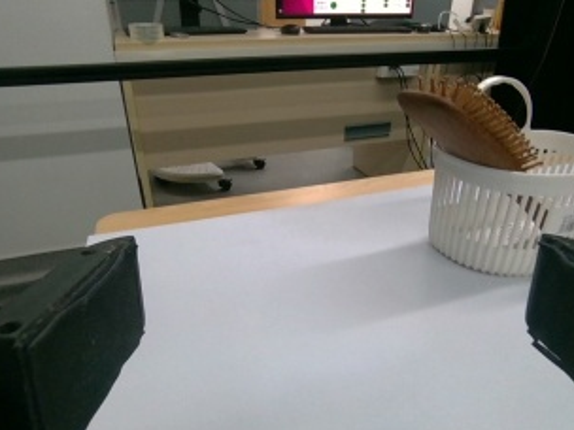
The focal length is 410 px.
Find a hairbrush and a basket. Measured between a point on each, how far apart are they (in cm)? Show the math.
Hairbrush: pixel (463, 123), depth ≈ 30.0 cm
Basket: pixel (516, 206), depth ≈ 33.0 cm
Gap across the image ≈ 8.2 cm
Depth gap = 33.0 - 30.0 = 3.0 cm
Straight-line distance = √(gap across the image² + depth gap²) = √(8.2² + 3.0²) = 8.7 cm
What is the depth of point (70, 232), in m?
1.45
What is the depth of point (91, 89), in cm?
126.7
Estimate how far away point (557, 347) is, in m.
0.08
